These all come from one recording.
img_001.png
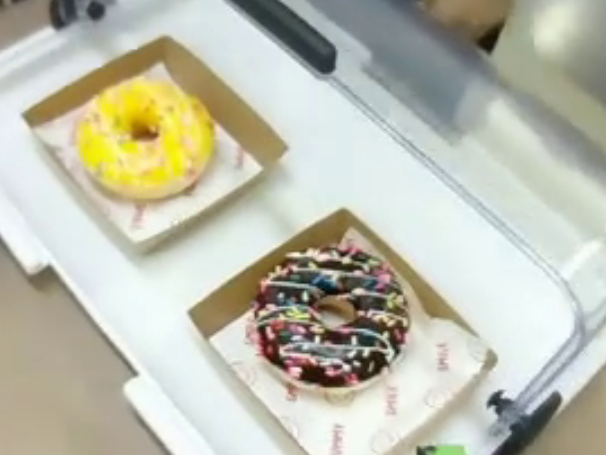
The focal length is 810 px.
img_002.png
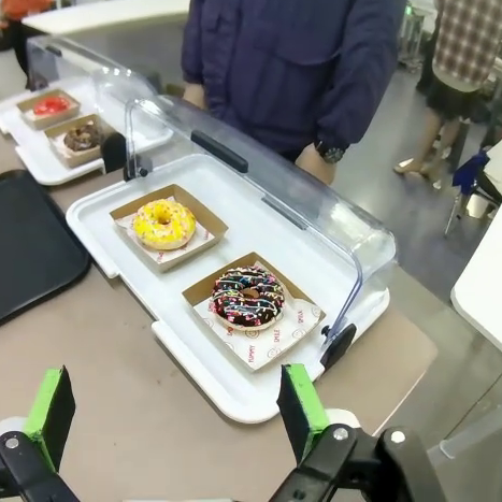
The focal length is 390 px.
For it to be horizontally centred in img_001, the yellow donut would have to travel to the right.
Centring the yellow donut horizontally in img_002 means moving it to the right.
